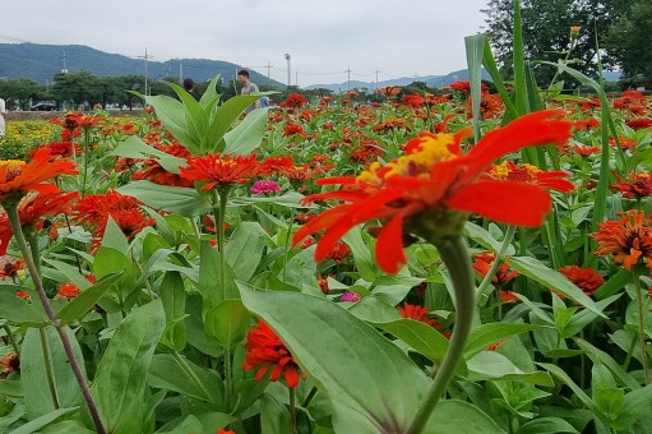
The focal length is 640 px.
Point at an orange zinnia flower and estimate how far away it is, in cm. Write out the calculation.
Pixel: (437, 188)
Opposite edges: (294, 236), (567, 139)
Size in pixels = √((567 − 294)² + (236 − 139)²) = 290 px
Physical size ≈ 8.4 cm
Distance = focal length × physical size / size in pixels = 640 × 8.4 / 290 = 18.5 cm
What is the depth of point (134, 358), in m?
0.243
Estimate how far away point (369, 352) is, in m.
0.206
